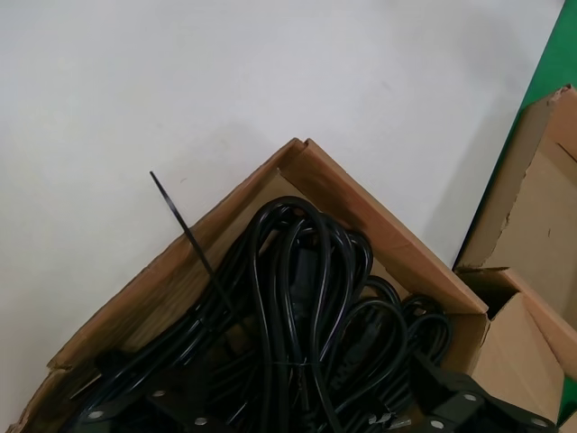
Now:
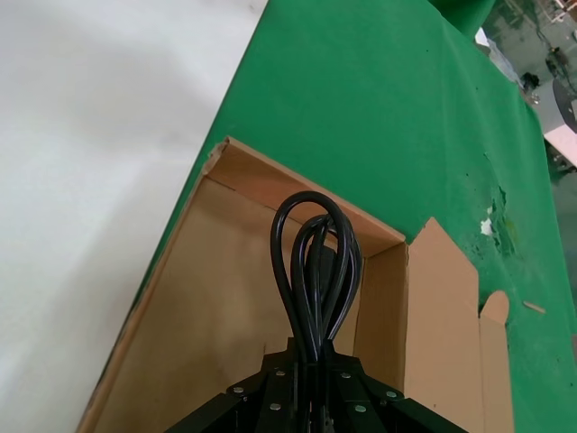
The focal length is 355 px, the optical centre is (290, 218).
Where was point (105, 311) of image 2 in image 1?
[479, 173]
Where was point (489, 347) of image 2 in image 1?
out of view
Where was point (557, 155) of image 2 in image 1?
out of view
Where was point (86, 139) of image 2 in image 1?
[471, 72]
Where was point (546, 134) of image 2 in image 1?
out of view
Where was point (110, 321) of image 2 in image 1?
[481, 179]
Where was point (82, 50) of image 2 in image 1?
[470, 15]
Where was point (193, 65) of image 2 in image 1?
[523, 35]
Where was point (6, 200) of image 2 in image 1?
[441, 97]
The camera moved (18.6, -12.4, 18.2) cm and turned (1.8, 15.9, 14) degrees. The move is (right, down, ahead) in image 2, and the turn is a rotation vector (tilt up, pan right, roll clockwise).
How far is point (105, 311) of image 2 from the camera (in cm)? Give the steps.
Match in image 1: (479, 173)
Lens distortion: small
With the camera's turn undone = (479, 173) rotated by (-1.8, -15.9, -14) degrees = (354, 159)
Disparity in x = 354 - 105 = 249 px
Pixels from centre = 354 - 290 = 64 px
Depth = (focal length * move right - pixels from centre * move ahead) / disparity = (355 * 18.6 - 64 * 18.2) / 249 = (6603 - 1164.8) / 249 = 5438.2 / 249 = 21.8 cm
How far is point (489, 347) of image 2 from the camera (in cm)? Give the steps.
Match in image 1: out of view, so can't triangulate
Depth ≈ 39.5 cm
